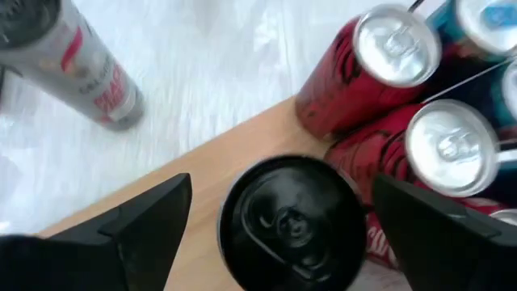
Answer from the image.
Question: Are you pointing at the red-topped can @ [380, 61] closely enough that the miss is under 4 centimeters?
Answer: no

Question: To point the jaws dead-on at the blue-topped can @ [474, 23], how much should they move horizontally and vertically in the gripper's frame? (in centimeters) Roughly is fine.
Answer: 12 centimeters right; 7 centimeters up

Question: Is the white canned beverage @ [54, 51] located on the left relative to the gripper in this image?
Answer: yes

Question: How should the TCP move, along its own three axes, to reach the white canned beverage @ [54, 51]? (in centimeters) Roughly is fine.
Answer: 13 centimeters left; 5 centimeters up; 7 centimeters forward

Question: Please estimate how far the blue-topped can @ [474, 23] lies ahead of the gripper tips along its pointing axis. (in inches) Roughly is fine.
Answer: 3 inches

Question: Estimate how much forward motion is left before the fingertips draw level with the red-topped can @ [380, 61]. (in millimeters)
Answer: 64 millimeters

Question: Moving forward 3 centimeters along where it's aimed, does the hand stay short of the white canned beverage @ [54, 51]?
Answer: yes

